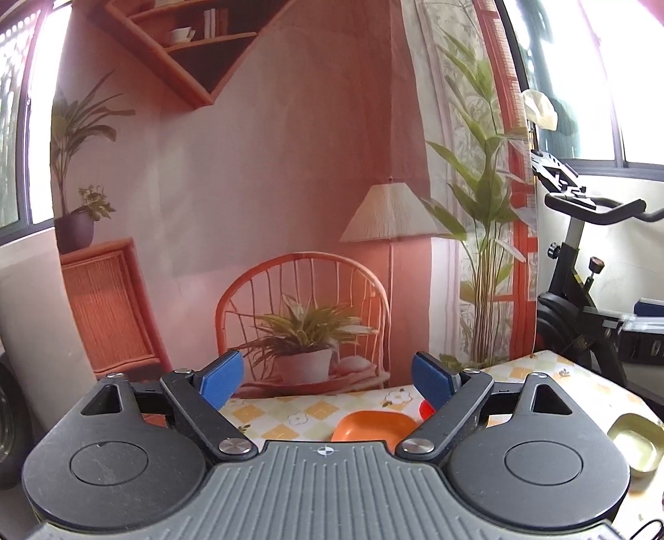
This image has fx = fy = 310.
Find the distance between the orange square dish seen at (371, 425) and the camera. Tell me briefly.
Its depth is about 0.539 m.

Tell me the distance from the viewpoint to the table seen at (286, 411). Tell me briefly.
About 0.627 m.

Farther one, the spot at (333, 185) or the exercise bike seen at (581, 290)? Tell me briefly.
The exercise bike seen at (581, 290), by depth.

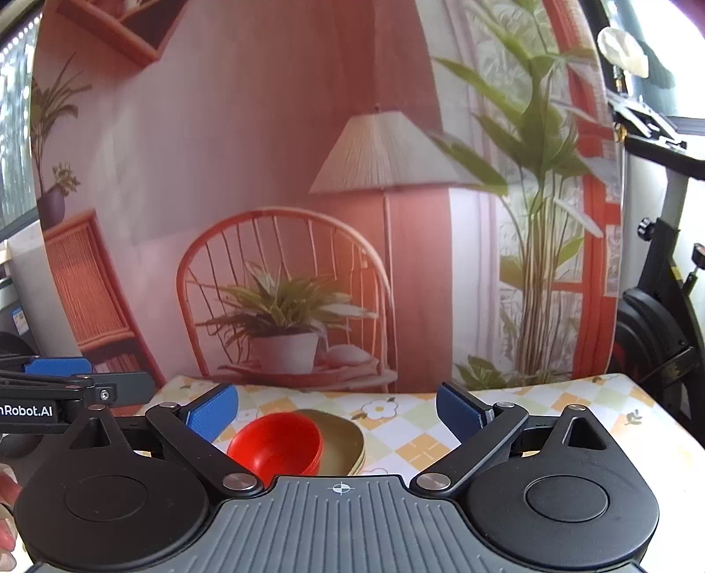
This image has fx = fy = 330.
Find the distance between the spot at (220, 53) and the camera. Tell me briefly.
Its depth is about 0.407 m.

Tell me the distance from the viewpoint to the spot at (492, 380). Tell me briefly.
About 0.621 m.

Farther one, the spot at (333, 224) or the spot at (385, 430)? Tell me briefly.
The spot at (333, 224), by depth.

